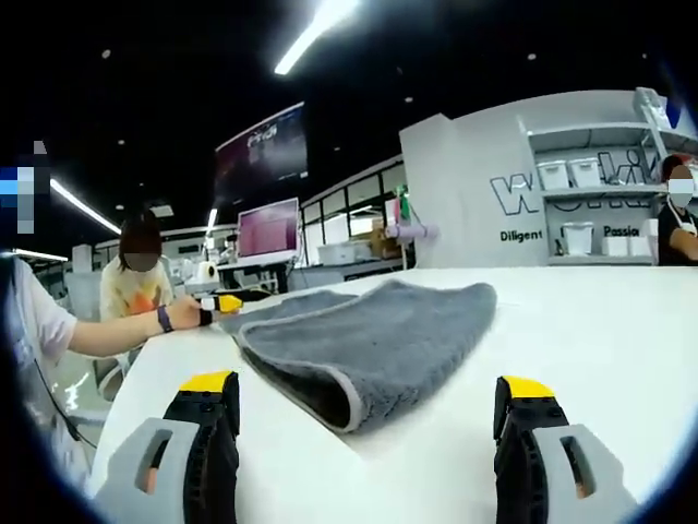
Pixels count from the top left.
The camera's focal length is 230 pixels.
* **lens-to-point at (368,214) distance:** 449 centimeters.
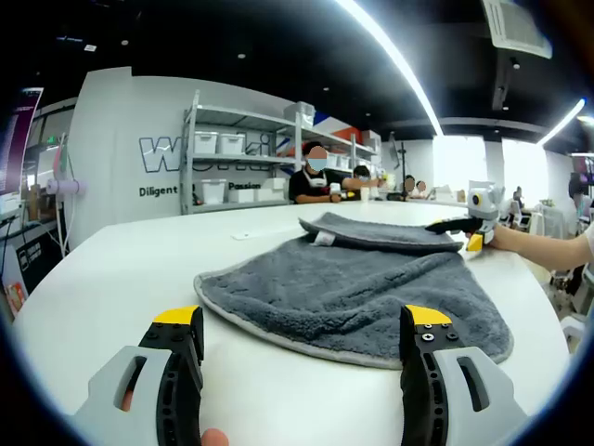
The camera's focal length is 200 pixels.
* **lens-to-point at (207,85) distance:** 218 centimeters.
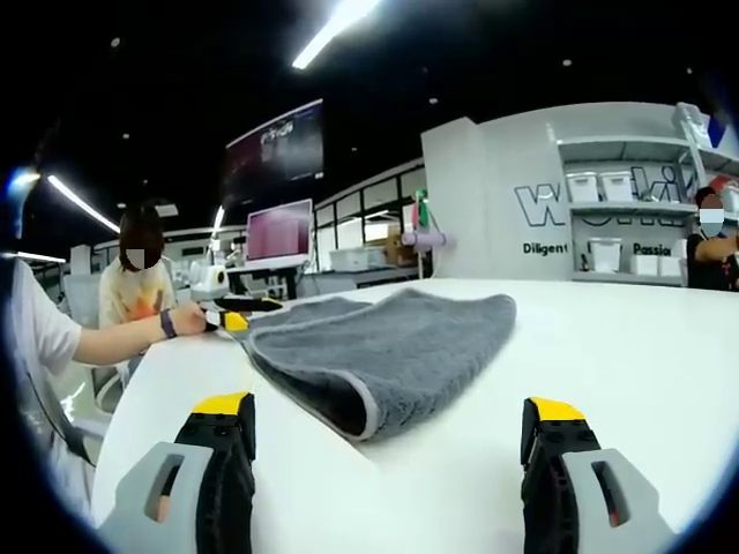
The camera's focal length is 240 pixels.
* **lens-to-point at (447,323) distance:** 34 centimeters.
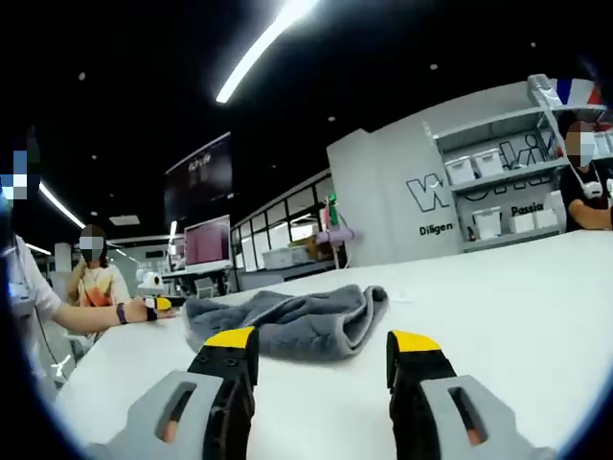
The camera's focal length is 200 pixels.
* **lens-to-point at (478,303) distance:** 22 centimeters.
